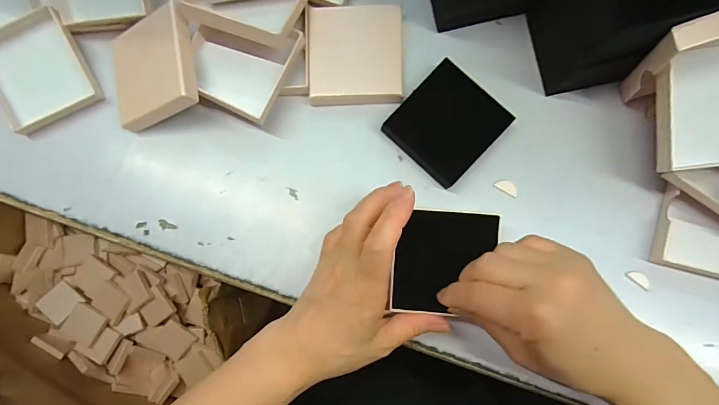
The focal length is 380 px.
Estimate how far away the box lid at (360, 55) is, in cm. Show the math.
Opposite edges: (354, 5), (354, 104)
True size ≈ 7.9 cm
Size in the image = 104 - 5 = 99 px
Depth = focal length × true size / size in the image = 380 × 7.9 / 99 = 30.3 cm
